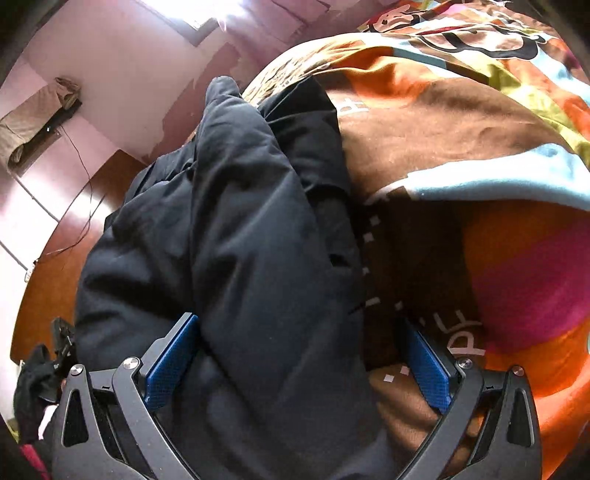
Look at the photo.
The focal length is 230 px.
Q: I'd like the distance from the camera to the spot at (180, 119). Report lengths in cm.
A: about 108.8 centimetres
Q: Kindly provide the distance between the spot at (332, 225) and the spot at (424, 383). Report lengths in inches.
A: about 2.9 inches
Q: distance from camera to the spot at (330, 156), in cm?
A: about 9.3 centimetres
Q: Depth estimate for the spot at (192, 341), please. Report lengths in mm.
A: about 96 millimetres
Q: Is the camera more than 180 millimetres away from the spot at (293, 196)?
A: no
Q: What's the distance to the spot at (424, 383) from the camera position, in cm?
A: about 6.7 centimetres
